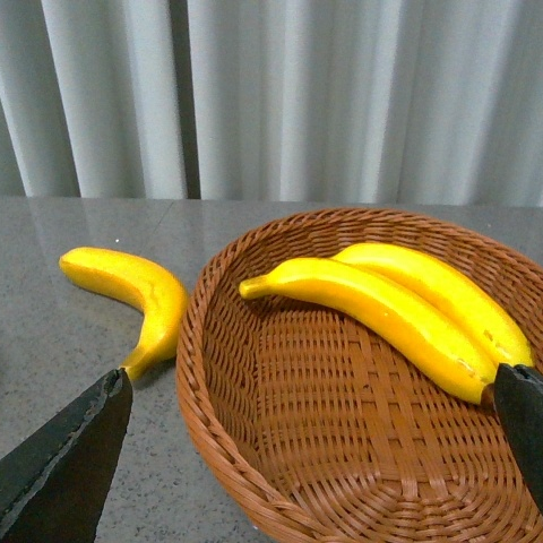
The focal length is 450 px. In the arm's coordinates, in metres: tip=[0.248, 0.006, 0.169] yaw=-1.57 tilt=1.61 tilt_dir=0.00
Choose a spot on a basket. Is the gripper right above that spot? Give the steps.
Basket: at (316, 424)
Going straight down, the gripper lands: below the image
Offset right in the image ≈ 0.022 m
Offset up in the image ≈ 0.125 m
Image right, in the arm's axes = (cos(yaw), sin(yaw)) = (cos(-1.57), sin(-1.57)) = (0.001, -1.000)
Image up, in the arm's axes = (-sin(yaw), cos(yaw)) = (1.000, 0.001)
Move = offset right * image right + offset up * image up = 0.022 * (0.001, -1.000) + 0.125 * (1.000, 0.001) = (0.125, -0.022) m
Goal = tip + move = (0.248, 0.006) + (0.125, -0.022) = (0.373, -0.016) m
Length of the move = sqrt(0.125^2 + (-0.022)^2) = 0.127 m
Lined up (within 0.02 m)? 0.127 >= 0.02, so no
